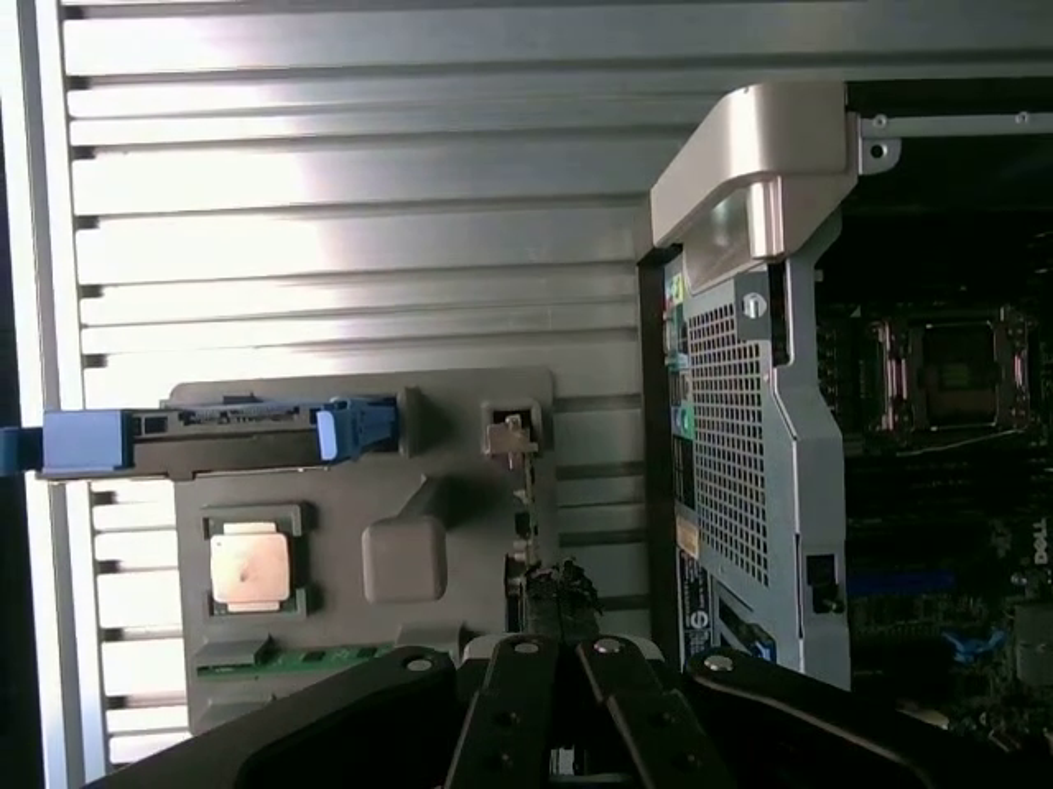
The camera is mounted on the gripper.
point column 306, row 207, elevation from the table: 0.0 inches.
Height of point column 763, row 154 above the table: 6.6 inches.
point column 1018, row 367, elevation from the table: 0.8 inches.
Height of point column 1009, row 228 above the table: 0.8 inches.
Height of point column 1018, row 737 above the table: 0.7 inches.
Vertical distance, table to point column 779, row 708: 11.5 inches.
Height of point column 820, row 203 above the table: 6.5 inches.
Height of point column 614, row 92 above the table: 0.0 inches.
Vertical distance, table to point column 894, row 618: 0.6 inches.
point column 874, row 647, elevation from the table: 0.7 inches.
